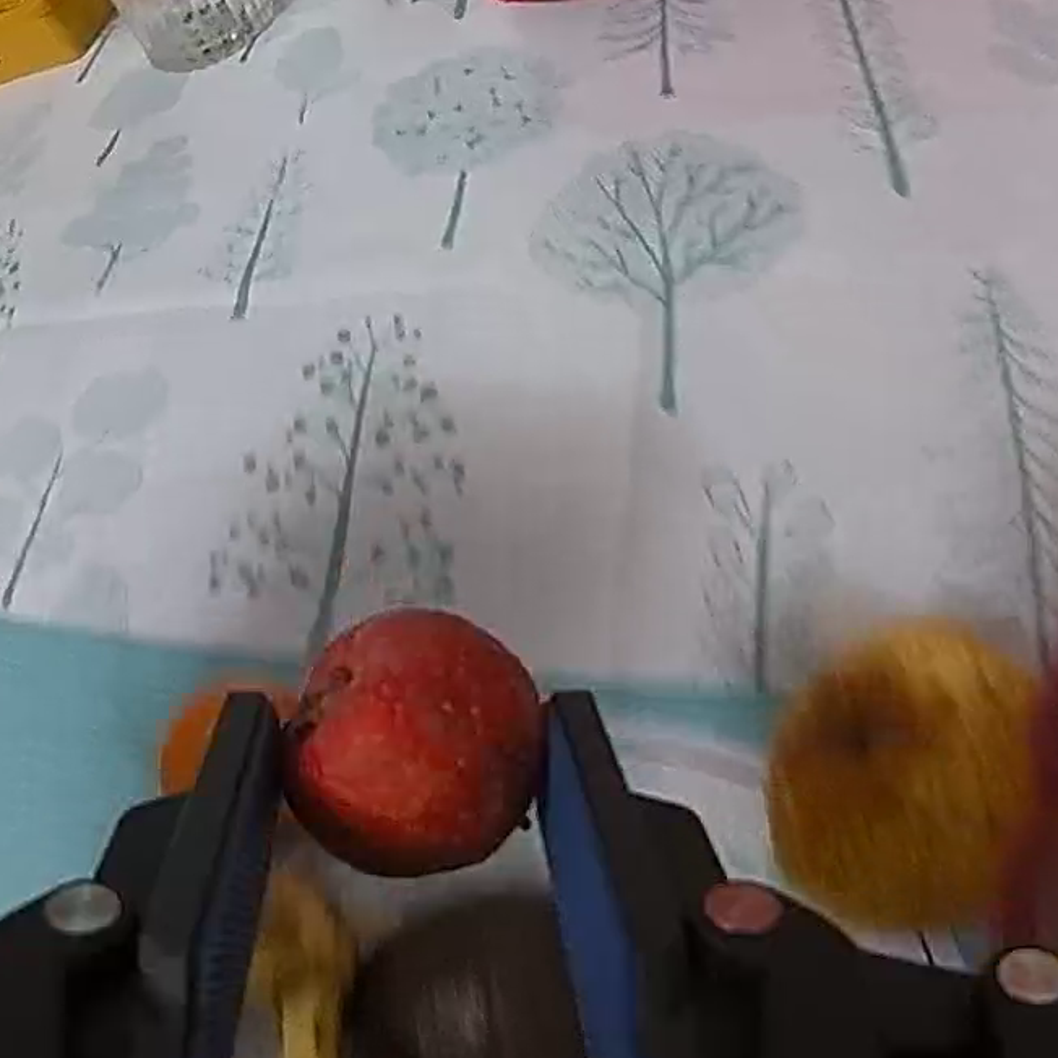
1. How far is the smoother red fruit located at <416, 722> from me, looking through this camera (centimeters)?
11 centimeters from the camera.
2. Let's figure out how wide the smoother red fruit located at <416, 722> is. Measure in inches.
1 inch
